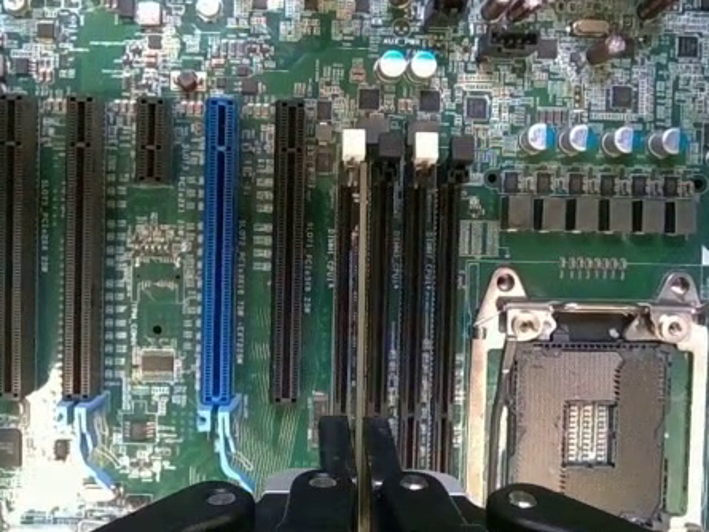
<question>camera to point (459, 190) distance pls
(Unit: m) Number only.</question>
<answer>0.192</answer>
<question>Say the depth of point (78, 131). (Unit: m) Number only.</question>
<answer>0.175</answer>
<question>How far off is point (459, 190) from point (215, 363), in m? Number only.</question>
<answer>0.090</answer>
<question>How far from the camera would you say point (45, 188) is, in m? Number only.</question>
<answer>0.185</answer>
<question>Let me know the depth of point (99, 392). (Unit: m) Number only.</question>
<answer>0.187</answer>
<question>How far apart are point (78, 131) and point (99, 392) in real space, point to point, in m? Number only.</question>
<answer>0.079</answer>
<question>camera to point (432, 8) distance pls
(Unit: m) Number only.</question>
<answer>0.184</answer>
<question>please estimate depth for point (215, 363)
(Unit: m) Number only.</question>
<answer>0.187</answer>
